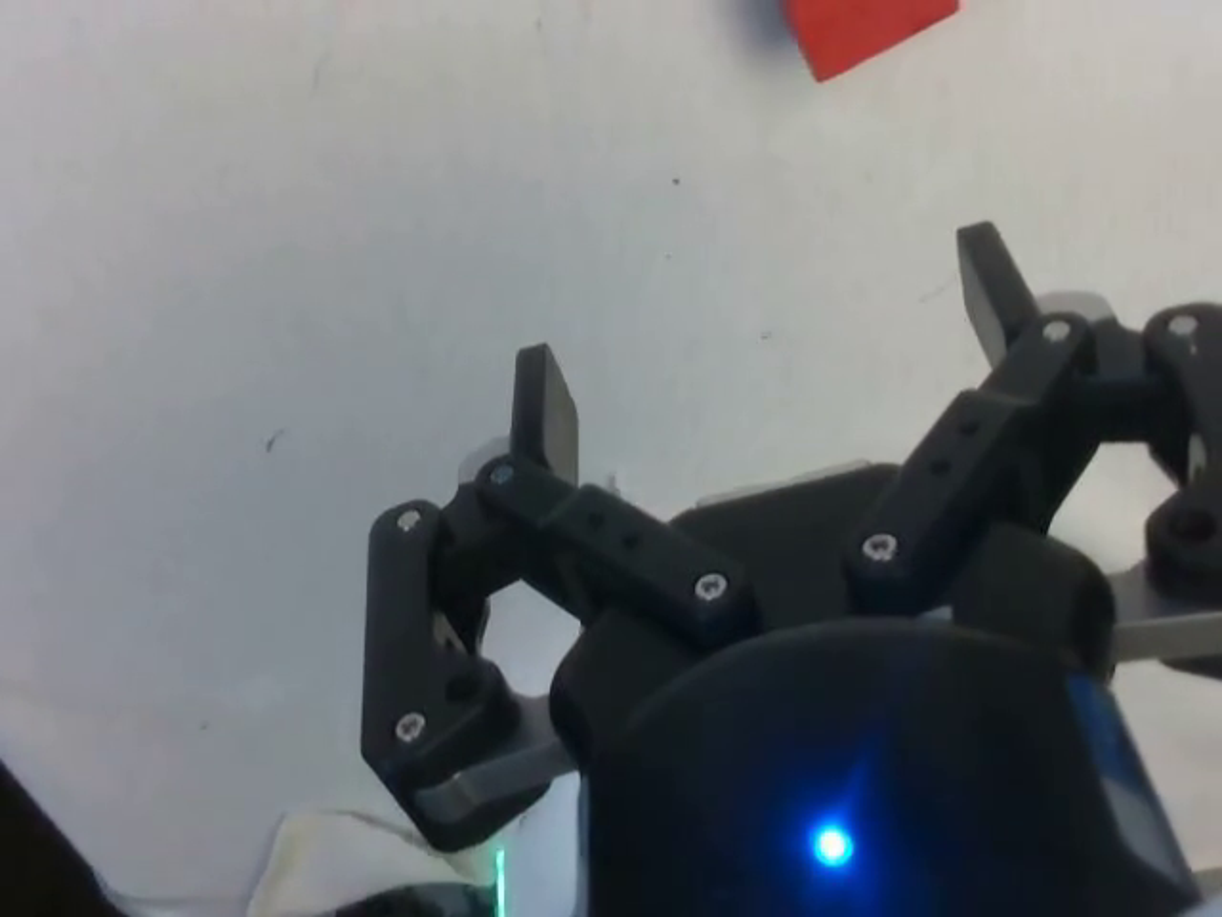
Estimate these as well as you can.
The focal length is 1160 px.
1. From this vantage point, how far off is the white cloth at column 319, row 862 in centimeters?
71.4 cm.
